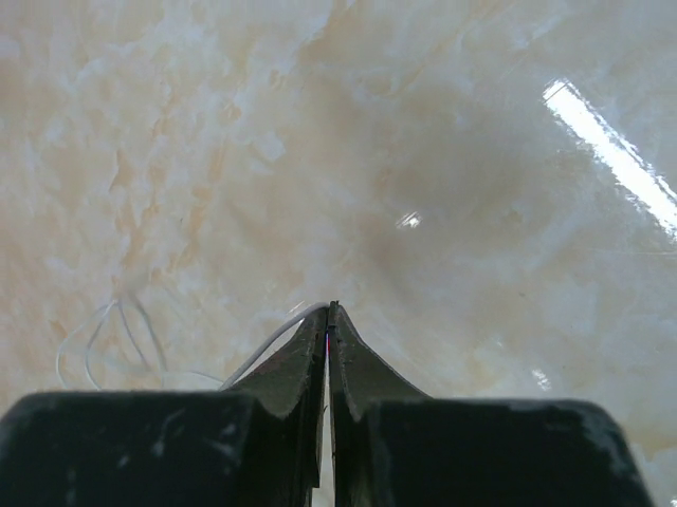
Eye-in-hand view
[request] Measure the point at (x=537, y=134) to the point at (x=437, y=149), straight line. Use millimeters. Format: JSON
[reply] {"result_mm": 38}
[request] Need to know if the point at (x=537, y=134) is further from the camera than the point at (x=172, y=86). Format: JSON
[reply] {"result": false}
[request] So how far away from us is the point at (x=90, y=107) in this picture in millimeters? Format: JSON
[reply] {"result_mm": 235}
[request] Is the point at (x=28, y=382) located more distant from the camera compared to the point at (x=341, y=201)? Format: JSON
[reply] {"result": true}
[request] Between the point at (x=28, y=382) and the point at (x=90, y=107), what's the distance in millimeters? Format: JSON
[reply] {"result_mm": 233}
